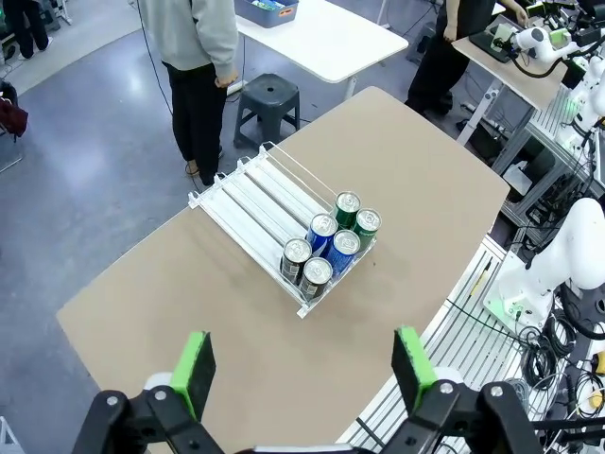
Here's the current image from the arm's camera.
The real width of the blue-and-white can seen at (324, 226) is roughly 4.6 centimeters.
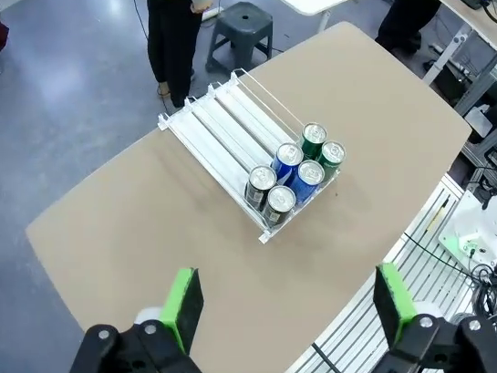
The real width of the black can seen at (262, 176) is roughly 4.4 centimeters.
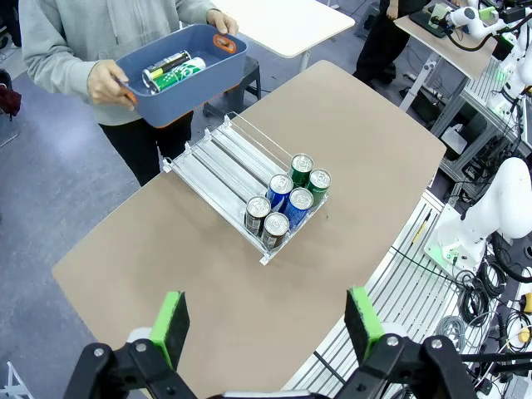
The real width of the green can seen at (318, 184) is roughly 4.4 centimeters.
